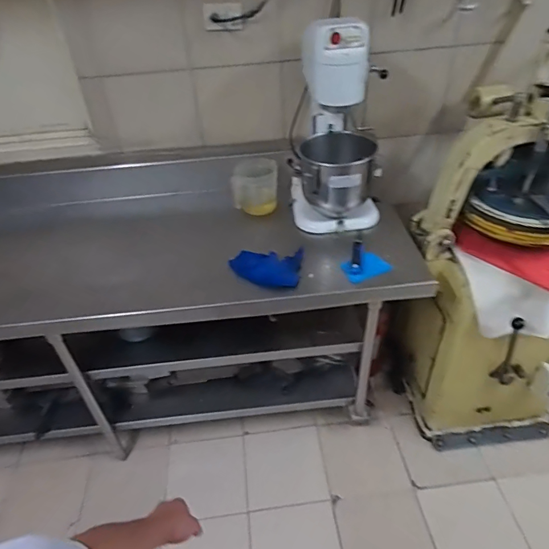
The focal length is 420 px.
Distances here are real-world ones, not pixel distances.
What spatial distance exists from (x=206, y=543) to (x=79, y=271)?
1147mm

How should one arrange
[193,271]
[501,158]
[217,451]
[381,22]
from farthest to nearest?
[193,271] → [217,451] → [381,22] → [501,158]

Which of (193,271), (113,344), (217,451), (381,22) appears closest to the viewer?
(381,22)

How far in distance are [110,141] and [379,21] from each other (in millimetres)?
1011

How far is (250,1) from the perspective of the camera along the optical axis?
4.196 ft

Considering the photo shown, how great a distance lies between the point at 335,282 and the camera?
144.6cm

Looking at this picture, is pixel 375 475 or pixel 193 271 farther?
pixel 193 271

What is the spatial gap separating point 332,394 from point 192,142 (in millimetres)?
1141

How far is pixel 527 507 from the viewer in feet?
4.744

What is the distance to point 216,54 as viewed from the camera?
1380mm

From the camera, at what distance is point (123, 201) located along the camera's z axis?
5.814ft

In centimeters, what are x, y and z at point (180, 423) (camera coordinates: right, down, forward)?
(-38.2, 61.0, 172.8)

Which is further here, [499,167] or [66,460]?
[66,460]

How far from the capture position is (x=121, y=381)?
1.617 metres

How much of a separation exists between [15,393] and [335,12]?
176.5cm

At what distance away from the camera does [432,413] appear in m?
1.635

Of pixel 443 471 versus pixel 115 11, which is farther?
pixel 443 471

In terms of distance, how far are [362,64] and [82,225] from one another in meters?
1.256

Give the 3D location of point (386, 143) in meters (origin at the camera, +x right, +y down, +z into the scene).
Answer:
(0.432, -0.502, 1.627)

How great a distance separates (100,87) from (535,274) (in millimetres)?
1465

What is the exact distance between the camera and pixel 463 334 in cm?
137.4

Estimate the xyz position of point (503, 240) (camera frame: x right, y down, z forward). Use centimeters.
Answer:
(64.8, -9.7, 119.8)

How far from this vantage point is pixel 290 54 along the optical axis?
138.7cm
